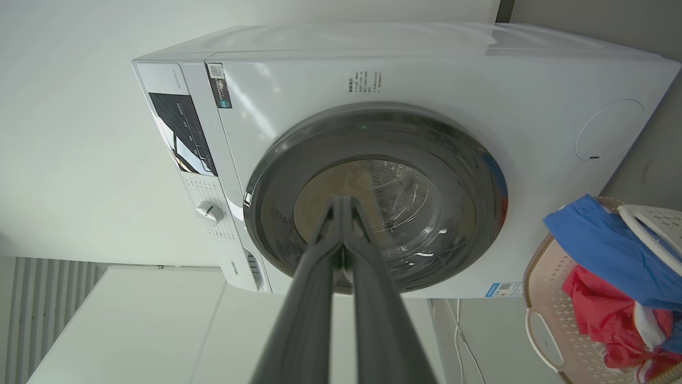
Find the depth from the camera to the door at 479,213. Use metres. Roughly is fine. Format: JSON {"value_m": 0.46}
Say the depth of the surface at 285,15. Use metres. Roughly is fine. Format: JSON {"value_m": 0.81}
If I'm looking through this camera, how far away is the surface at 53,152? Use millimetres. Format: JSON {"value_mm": 1111}
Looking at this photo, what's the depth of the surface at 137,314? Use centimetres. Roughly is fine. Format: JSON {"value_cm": 134}
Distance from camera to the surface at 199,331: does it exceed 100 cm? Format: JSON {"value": true}
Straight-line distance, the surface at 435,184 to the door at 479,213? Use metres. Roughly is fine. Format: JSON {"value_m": 0.10}
